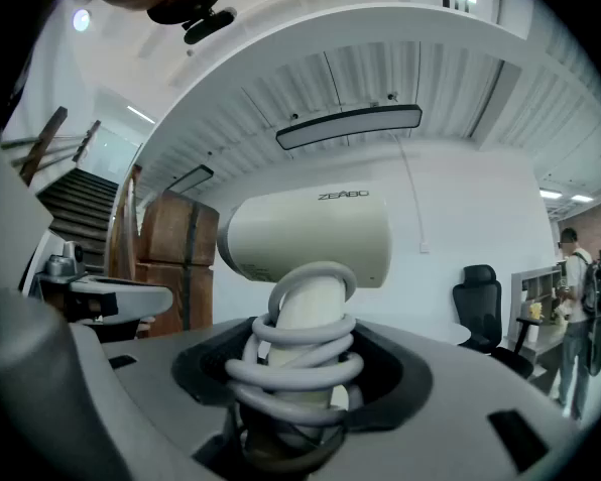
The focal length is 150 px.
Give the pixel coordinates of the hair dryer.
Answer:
(308,237)

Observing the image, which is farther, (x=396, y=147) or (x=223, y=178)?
(x=223, y=178)

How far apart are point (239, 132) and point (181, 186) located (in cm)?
114.5

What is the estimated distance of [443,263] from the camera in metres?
1.050

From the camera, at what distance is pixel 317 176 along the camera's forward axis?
5.677 ft

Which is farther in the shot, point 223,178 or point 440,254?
point 223,178

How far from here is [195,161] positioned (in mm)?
1767

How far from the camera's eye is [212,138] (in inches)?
57.05

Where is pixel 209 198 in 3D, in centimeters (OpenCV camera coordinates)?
(-163.5, -75.2, 244.2)

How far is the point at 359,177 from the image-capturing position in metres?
1.532

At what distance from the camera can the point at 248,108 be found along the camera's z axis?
3.801 ft

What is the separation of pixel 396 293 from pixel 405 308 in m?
0.153

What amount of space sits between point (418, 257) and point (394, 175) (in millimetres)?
874

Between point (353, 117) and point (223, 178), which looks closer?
point (353, 117)

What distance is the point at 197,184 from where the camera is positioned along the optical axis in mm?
1774

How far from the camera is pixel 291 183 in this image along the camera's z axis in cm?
184.3

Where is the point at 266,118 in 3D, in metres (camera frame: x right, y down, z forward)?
(-0.355, -1.259, 1.301)

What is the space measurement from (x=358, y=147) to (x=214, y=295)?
2725 mm
